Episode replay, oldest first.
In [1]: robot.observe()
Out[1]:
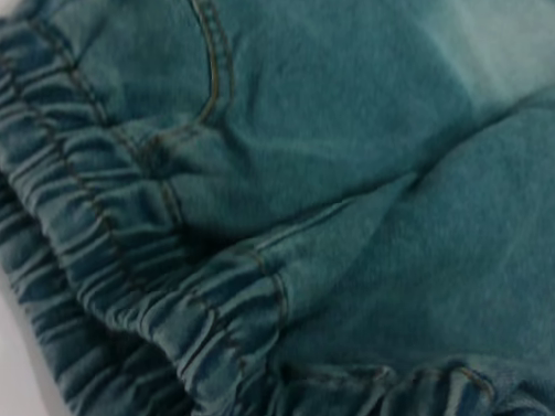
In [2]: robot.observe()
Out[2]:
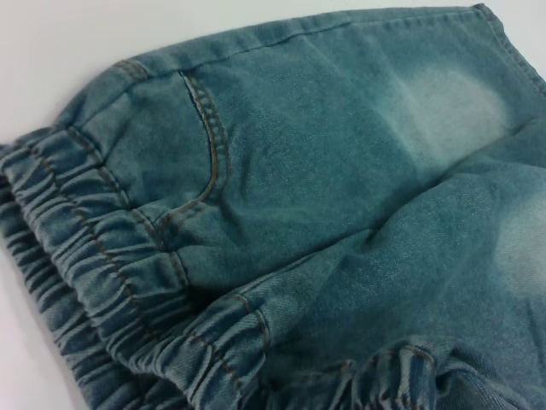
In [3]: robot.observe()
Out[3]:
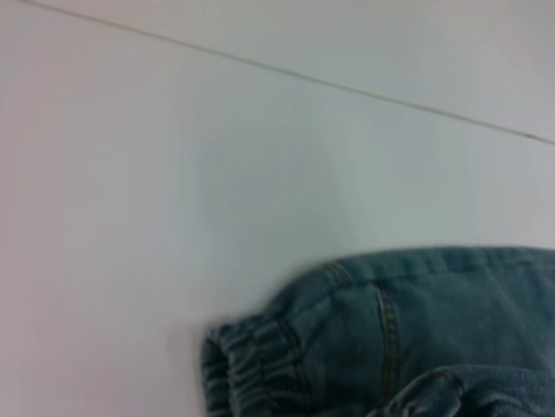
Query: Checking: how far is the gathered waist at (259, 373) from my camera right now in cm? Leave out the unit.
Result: 25.4
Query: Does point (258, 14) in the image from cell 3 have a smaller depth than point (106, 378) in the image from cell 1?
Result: no
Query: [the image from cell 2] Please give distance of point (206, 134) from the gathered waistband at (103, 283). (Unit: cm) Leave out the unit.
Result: 10.7
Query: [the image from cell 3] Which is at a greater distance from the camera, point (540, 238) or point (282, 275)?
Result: point (540, 238)
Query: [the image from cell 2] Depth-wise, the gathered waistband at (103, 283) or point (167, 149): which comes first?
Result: gathered waistband at (103, 283)
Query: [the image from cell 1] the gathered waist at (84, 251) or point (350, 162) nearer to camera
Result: gathered waist at (84, 251)
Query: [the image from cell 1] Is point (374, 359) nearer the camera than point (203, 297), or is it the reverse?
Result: point (203, 297)
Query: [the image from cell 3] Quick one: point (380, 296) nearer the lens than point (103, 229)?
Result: no
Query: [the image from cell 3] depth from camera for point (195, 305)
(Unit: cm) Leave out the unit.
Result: 26.7
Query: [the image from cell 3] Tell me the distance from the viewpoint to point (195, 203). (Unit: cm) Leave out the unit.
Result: 29.8
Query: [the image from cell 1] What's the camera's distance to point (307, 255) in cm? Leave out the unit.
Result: 24.0
